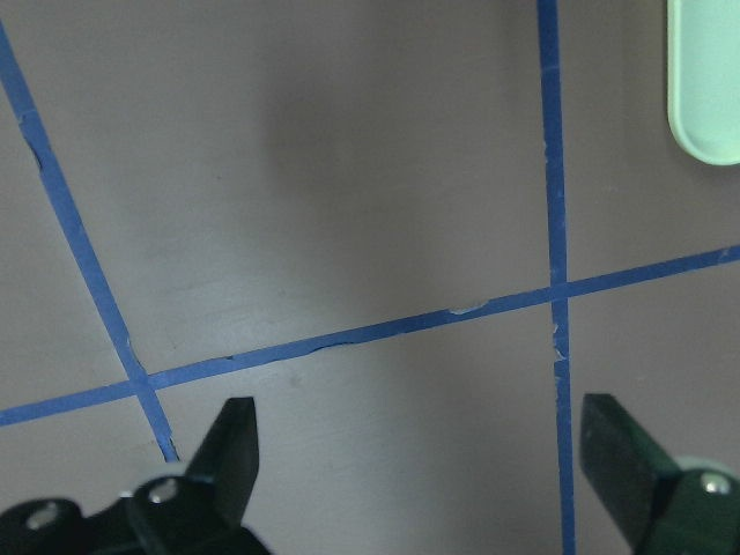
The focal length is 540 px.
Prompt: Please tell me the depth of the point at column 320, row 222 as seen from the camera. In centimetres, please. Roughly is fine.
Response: 28 cm

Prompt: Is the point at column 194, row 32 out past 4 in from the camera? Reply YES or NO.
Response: YES

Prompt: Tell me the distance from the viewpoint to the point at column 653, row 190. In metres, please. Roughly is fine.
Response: 0.29 m

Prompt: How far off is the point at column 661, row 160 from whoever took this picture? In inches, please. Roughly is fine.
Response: 11 in

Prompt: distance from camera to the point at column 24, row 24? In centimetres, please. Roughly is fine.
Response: 23 cm

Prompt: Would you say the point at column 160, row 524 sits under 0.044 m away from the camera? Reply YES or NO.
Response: NO

